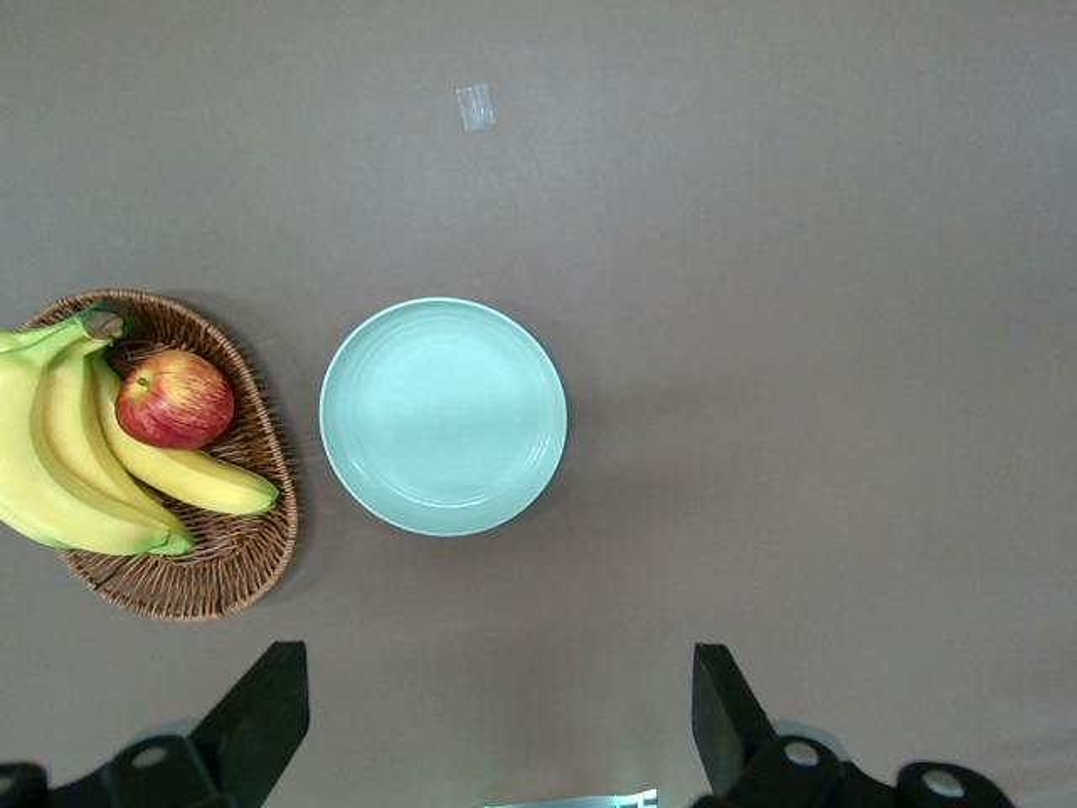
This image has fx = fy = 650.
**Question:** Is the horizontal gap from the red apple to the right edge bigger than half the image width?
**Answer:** yes

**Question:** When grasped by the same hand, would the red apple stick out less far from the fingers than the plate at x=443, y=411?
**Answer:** yes

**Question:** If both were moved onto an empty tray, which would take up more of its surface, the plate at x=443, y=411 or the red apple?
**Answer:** the plate

